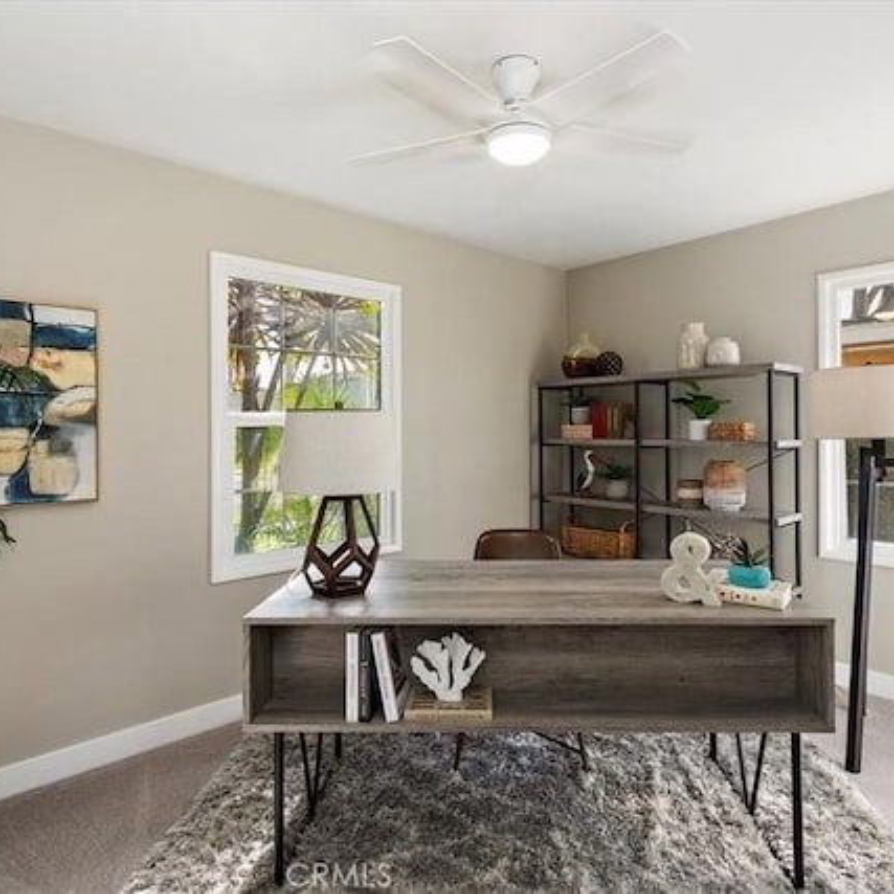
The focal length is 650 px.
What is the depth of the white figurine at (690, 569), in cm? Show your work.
Edge pixels: (690, 531), (690, 603)
True size ≈ 21.4 cm
Size in pixels = 603 - 531 = 72 px
Distance from the camera = focal length * true size / size in pixels = 650 * 21.4 / 72 = 193.2 cm
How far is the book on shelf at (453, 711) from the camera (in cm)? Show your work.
Edge pixels: (405, 704), (493, 704)
True size ≈ 25.3 cm
Size in pixels = 493 - 405 = 88 px
Distance from the camera = focal length * true size / size in pixels = 650 * 25.3 / 88 = 186.9 cm
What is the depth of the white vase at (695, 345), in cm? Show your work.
Edge pixels: (695, 321), (692, 369)
True size ≈ 27.3 cm
Size in pixels = sqrt((695 - 692)^2 + (369 - 321)^2) = 48 px
Distance from the camera = focal length * true size / size in pixels = 650 * 27.3 / 48 = 369.7 cm
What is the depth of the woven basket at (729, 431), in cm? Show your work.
Edge pixels: (707, 431), (757, 431)
True size ≈ 27.2 cm
Size in pixels = 757 - 707 = 50 px
Distance from the camera = focal length * true size / size in pixels = 650 * 27.2 / 50 = 353.6 cm
